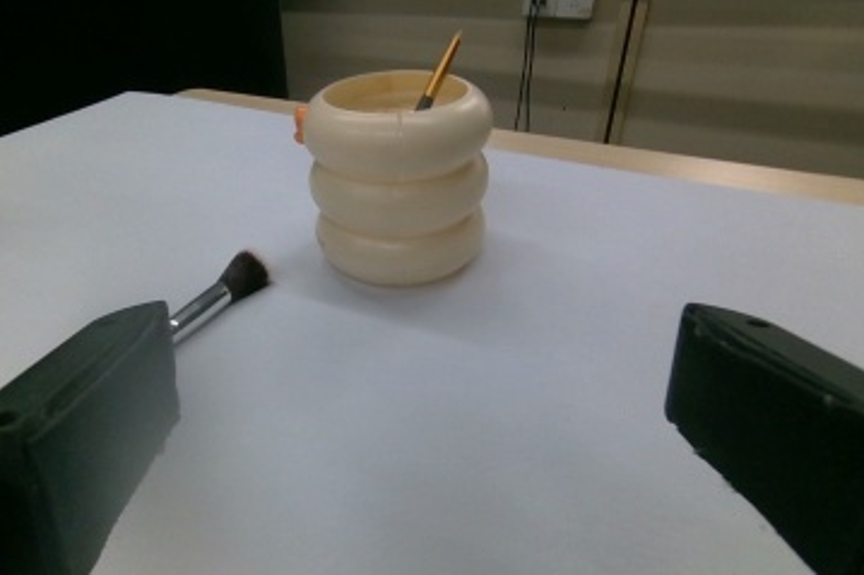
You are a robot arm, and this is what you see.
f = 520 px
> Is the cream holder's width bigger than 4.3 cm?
yes
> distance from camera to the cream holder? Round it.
26 cm
